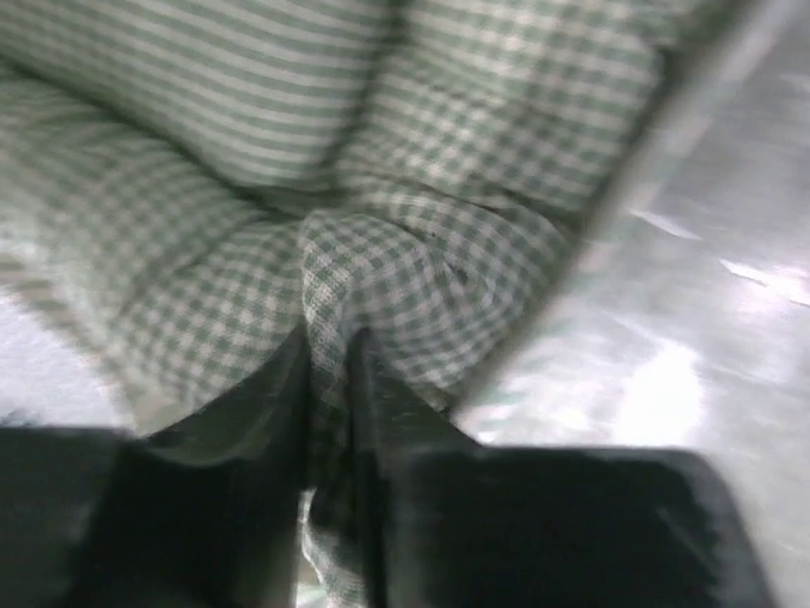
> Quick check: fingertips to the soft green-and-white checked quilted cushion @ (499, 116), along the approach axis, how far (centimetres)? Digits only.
5.3
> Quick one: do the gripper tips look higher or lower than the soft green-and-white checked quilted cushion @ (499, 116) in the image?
Lower.
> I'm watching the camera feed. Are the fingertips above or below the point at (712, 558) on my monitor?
Above.
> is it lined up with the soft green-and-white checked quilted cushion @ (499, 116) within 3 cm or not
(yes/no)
No.
